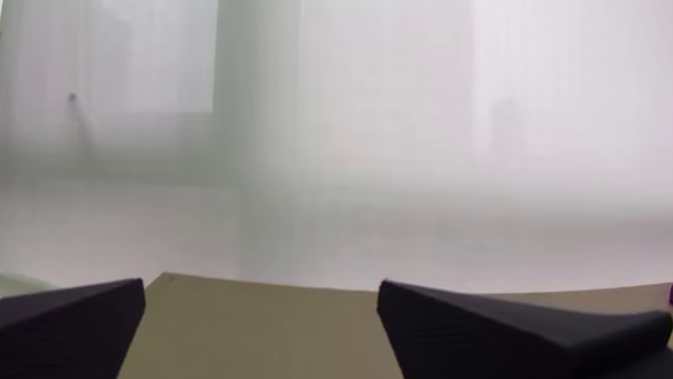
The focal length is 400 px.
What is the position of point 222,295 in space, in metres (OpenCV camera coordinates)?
(-0.151, 0.145, 0.506)

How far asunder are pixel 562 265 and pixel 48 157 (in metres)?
0.942

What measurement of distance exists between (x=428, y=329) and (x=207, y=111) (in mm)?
546

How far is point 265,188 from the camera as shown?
1.932 feet

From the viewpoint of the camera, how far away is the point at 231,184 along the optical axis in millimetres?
584

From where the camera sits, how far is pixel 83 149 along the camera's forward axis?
1.833 ft

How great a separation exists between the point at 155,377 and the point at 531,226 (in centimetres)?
60.3

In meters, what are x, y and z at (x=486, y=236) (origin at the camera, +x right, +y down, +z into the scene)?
(0.250, 0.075, 0.621)

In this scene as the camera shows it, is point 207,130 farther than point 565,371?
Yes

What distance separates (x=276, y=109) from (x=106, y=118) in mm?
280

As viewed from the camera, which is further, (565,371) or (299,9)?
(299,9)

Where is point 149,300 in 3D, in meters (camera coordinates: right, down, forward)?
(-0.239, 0.147, 0.462)

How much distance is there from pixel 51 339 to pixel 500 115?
2.123 feet

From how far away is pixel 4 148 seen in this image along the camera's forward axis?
1.789ft

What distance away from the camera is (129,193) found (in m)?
0.575

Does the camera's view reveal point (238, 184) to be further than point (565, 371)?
Yes

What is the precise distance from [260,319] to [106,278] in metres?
0.336

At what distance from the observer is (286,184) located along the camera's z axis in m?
0.590

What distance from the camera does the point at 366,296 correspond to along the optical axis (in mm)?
550

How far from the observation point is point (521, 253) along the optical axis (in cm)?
63.0

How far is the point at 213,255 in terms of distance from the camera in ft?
1.957
